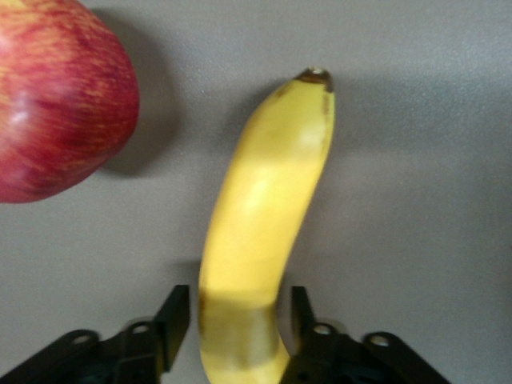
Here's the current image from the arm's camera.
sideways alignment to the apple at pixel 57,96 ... left by 47 mm
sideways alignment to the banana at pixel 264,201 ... right by 13 mm
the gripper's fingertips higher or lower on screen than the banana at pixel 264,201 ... lower
